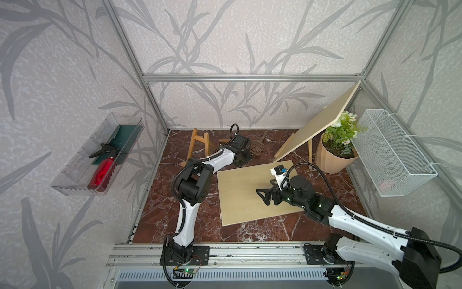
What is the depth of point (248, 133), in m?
1.22
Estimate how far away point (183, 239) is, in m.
0.63
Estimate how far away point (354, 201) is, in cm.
90.7
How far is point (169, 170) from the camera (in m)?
1.03
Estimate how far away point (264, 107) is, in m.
1.14
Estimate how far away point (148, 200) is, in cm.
90.8
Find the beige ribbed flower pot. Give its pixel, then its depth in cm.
(326, 161), 93.2 cm
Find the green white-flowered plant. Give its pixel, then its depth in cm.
(341, 134), 84.0 cm
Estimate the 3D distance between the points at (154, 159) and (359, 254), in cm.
112.3
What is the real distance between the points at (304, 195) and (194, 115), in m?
0.88
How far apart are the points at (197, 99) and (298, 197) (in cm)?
82.1
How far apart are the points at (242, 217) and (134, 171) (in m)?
0.61
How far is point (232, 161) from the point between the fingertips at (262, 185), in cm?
17.0
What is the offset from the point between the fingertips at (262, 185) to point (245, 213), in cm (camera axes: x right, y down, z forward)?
-7.4, 15.6, 8.6
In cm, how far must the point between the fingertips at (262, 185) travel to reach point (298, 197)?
19.4
